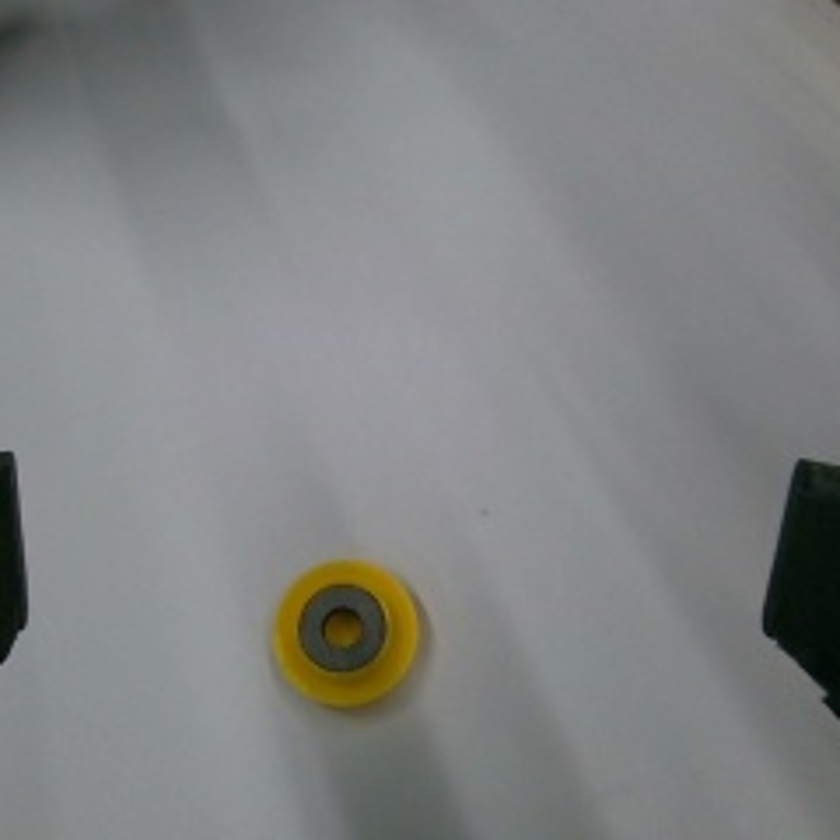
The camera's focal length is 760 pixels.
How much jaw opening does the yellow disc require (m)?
0.029
